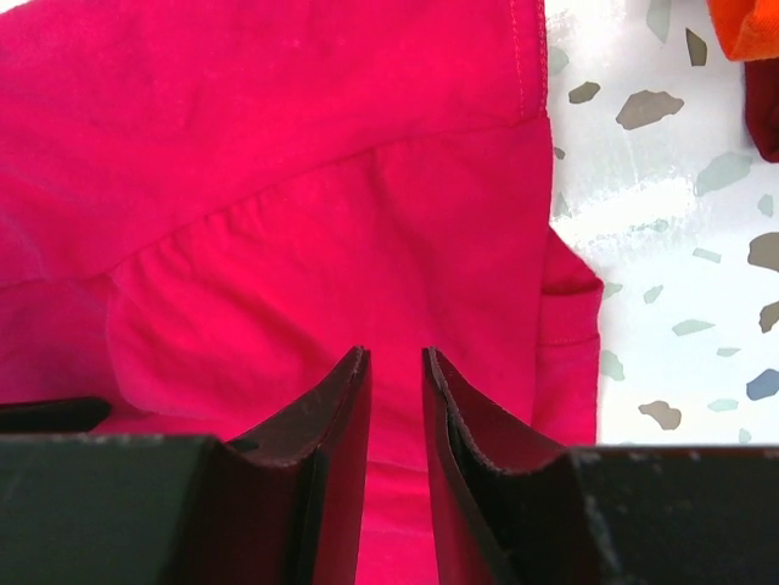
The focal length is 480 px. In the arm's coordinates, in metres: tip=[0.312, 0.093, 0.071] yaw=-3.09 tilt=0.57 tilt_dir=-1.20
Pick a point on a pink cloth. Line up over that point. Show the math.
Pink cloth: pixel (252, 188)
Spot straight below the gripper: (421, 301)
Error right in the picture ≈ -0.068 m
Error up in the picture ≈ 0.046 m
Picture right, in the arm's axes = (cos(yaw), sin(yaw)) = (cos(-3.09), sin(-3.09)) = (-0.999, -0.052)
Picture up, in the arm's axes = (-sin(yaw), cos(yaw)) = (0.052, -0.999)
Move = error right × picture right + error up × picture up = -0.068 × (-0.999, -0.052) + 0.046 × (0.052, -0.999) = (0.070, -0.042) m
Goal = tip + move = (0.312, 0.093) + (0.070, -0.042) = (0.382, 0.051) m
Distance to move = √(0.070² + (-0.042)²) = 0.082 m
Already lined up (within 0.02 m)? 0.082 ≥ 0.02, so no
